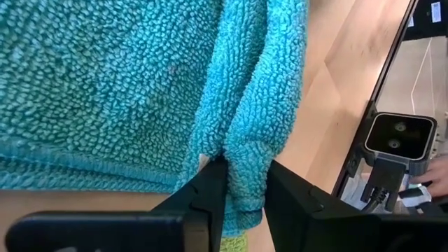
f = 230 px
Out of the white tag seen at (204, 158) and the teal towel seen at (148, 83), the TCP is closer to the white tag.
